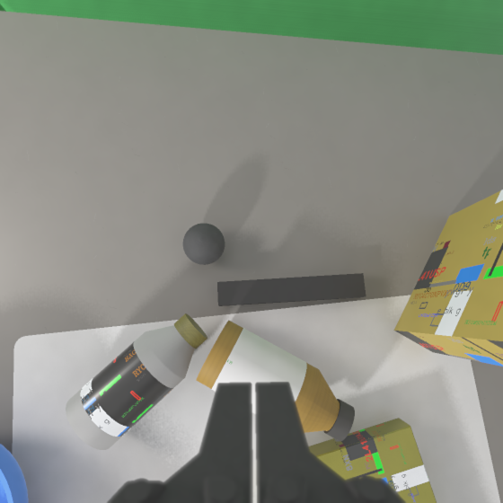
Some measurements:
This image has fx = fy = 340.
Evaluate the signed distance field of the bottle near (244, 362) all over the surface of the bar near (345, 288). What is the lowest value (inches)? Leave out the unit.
0.6
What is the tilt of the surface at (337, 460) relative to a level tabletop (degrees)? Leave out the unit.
0
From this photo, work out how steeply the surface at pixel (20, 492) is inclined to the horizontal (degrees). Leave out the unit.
79
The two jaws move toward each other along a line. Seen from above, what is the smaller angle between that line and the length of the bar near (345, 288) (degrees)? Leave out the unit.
3
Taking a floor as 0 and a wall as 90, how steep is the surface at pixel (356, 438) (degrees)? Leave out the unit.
89
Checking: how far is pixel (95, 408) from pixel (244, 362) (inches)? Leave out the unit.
4.8
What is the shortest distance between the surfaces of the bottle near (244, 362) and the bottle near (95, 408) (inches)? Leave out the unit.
0.3
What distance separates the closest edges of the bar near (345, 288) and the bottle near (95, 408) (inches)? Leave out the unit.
1.0
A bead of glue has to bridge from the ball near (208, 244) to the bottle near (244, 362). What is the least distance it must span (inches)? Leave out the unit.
2.2
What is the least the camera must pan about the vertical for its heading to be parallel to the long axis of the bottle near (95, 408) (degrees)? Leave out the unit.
44
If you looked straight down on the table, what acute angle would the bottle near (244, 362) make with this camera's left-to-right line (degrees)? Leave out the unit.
28
